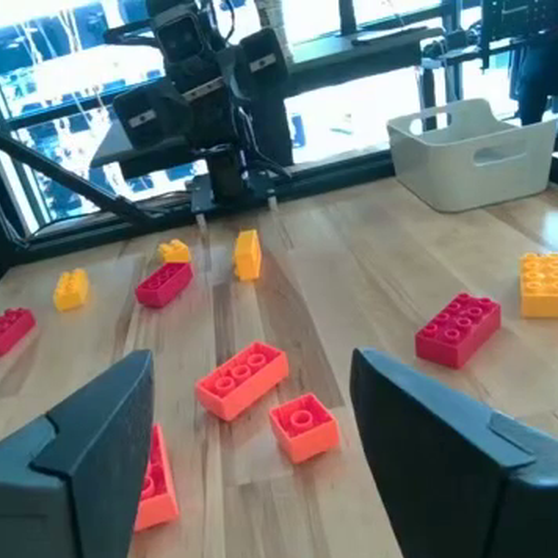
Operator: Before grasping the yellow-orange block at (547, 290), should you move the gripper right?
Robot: Yes.
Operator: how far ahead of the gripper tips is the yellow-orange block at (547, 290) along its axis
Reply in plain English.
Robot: About 25.0 centimetres.
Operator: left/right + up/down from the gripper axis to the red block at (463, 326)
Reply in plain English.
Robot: Shift 16.7 centimetres right and 9.8 centimetres down.
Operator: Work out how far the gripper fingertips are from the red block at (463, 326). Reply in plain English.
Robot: 29.9 centimetres from the fingertips.
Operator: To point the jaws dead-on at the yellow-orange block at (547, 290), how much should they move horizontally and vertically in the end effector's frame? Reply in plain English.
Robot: Shift 23.7 centimetres right and 7.9 centimetres down.
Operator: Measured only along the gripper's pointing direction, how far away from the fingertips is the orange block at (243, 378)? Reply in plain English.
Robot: Roughly 21.8 centimetres.
